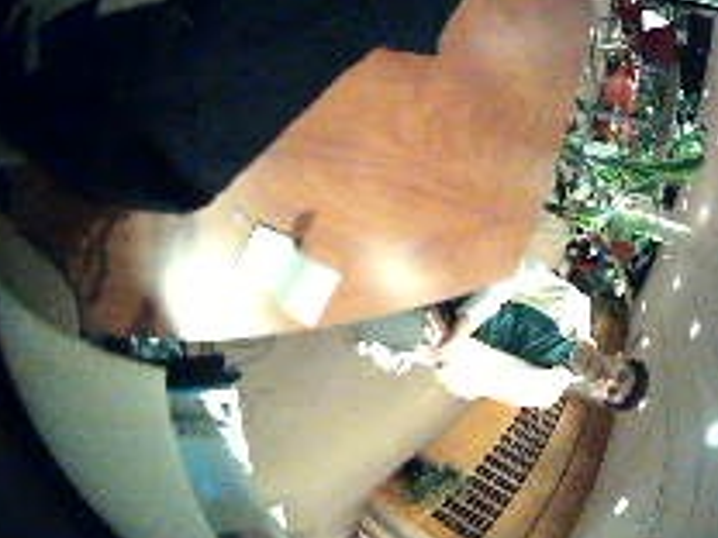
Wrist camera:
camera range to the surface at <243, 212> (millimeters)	135
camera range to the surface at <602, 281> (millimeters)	5098
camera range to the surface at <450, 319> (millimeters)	757
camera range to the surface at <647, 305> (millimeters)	3858
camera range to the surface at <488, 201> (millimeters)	267
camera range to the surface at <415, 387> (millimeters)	2421
